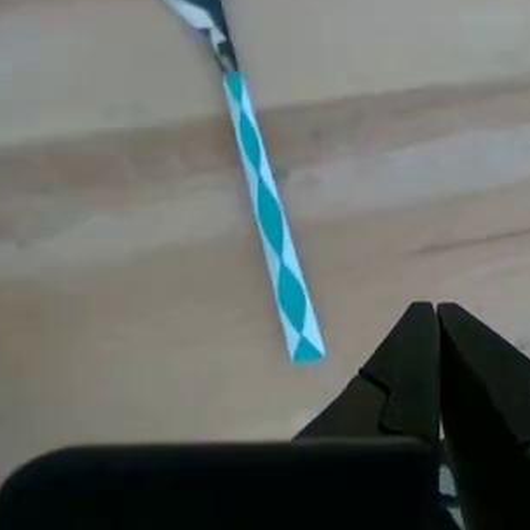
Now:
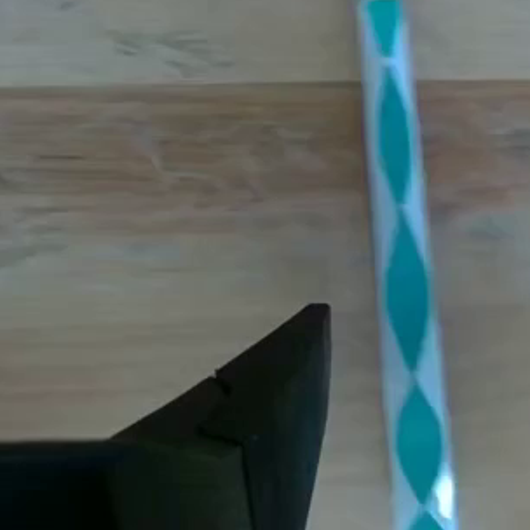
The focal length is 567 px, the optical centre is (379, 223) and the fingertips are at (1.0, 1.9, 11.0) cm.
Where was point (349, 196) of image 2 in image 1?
[231, 173]
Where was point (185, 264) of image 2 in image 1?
[149, 219]
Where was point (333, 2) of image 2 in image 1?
[207, 78]
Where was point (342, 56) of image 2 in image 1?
[215, 102]
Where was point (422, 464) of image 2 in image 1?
[295, 308]
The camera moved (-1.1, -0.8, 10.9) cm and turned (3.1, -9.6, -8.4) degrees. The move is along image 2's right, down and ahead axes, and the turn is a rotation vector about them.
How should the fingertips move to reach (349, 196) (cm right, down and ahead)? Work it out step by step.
Same point in image 1: (231, 173)
Lens distortion: small, but there's too little parallax to triangulate reliably
Depth by eye: about 11.0 cm
Right of the camera = (x - centre x) * depth / focal length = (349 - 379) * 11.0 / 567 = -0.6 cm
Down from the camera = (y - centre y) * depth / focal length = (196 - 223) * 11.0 / 567 = -0.5 cm
Offset = (right, down, depth) - fingertips = (-0.6, -0.5, 11.0) - (1.0, 1.9, 11.0) = (-1.6, -2.4, 0.0) cm
Between the fingers? no
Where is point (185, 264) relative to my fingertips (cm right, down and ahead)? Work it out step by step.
Same point in image 1: (149, 219)
Lens distortion: small
Corrected for the turn = (149, 219) rotated by (-3.1, 9.6, 8.4) degrees = (254, 224)
Shift in x = 254 - 185 = 69 px
Pixels from centre = 254 - 379 = -125 px
Depth = (focal length * move right - pixels from centre * move ahead) / shift = (567 * (-1.1) - (-125) * 10.9) / 69 = (-623.7 - (-1362.5)) / 69 = 738.8 / 69 = 10.7 cm
Right of the camera = (x - centre x) * depth / focal length = (185 - 379) * 10.7 / 567 = -3.7 cm
Down from the camera = (y - centre y) * depth / focal length = (264 - 223) * 10.7 / 567 = 0.8 cm
Offset = (right, down, depth) - fingertips = (-3.7, 0.8, 10.7) - (1.0, 1.9, 11.0) = (-4.7, -1.1, -0.3) cm
Between the fingers? maybe
